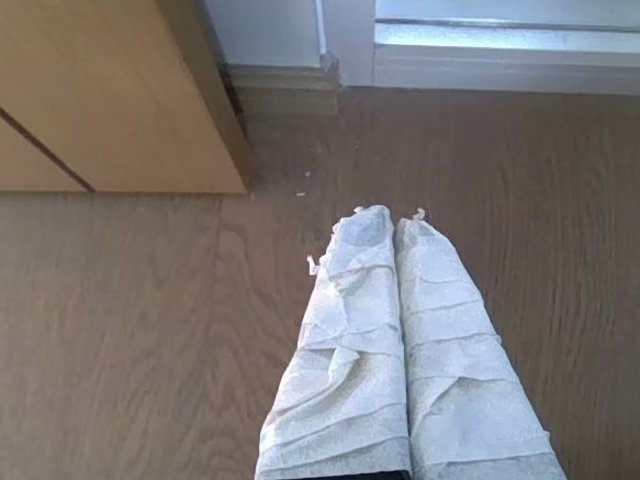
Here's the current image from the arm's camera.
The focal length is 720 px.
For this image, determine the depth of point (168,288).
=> The depth is 0.688 meters.
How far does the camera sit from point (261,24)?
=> Depth: 0.606 meters.
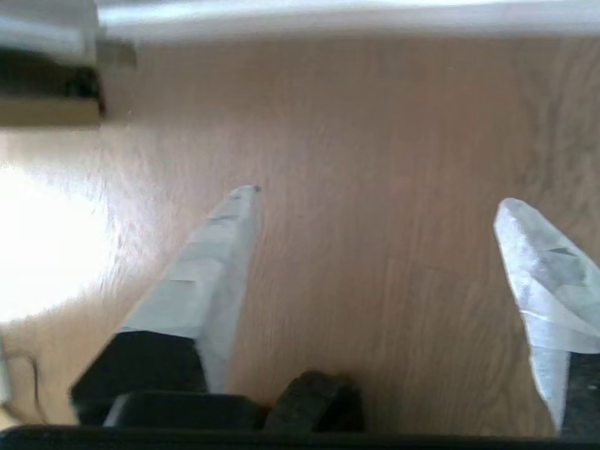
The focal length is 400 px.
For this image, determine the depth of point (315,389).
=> The depth is 0.438 meters.
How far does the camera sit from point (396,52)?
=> Depth: 0.369 meters.
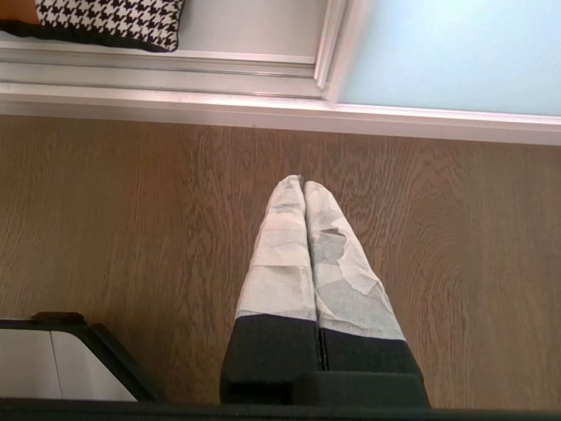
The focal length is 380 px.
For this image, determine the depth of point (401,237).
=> The depth is 0.686 meters.
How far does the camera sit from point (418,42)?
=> Depth: 0.513 meters.
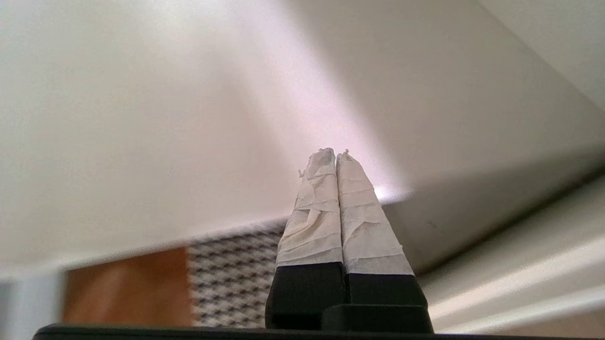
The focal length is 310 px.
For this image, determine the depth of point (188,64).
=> The depth is 0.254 meters.
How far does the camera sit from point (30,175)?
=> Depth: 0.174 meters.
